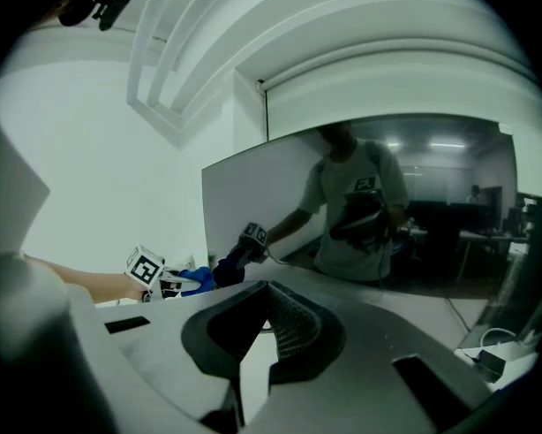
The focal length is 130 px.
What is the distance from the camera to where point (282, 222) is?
0.21 meters

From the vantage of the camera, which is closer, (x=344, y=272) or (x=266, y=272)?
(x=344, y=272)

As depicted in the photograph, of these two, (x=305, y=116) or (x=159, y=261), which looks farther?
(x=305, y=116)

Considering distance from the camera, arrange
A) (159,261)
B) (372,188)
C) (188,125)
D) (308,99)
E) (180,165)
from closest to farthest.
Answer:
(372,188), (159,261), (308,99), (188,125), (180,165)

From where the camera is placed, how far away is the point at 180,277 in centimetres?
28.3

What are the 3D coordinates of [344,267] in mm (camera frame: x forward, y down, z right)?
(152, 64, 94)

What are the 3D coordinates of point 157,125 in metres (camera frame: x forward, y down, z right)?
(0.798, -0.800, -0.979)

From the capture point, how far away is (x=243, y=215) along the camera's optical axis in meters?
0.27

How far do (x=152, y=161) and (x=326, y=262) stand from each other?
1.33m

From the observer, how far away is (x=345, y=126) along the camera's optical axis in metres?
0.13

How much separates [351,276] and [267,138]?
721mm

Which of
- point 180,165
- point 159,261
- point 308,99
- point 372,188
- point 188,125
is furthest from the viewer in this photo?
point 180,165

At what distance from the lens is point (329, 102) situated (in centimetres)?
43.5

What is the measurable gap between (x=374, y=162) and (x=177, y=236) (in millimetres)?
1326

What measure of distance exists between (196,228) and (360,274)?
3.461 ft

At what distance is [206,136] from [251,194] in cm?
72.5

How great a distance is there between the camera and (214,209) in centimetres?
34.3

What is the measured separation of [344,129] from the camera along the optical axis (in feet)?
0.43

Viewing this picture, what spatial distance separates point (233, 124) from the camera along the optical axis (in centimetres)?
50.5

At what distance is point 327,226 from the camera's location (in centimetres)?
16.2

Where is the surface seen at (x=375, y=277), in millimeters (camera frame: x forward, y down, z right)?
(127, 72, 124)

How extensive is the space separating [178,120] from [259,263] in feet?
4.81

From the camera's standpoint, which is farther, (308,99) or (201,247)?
(201,247)
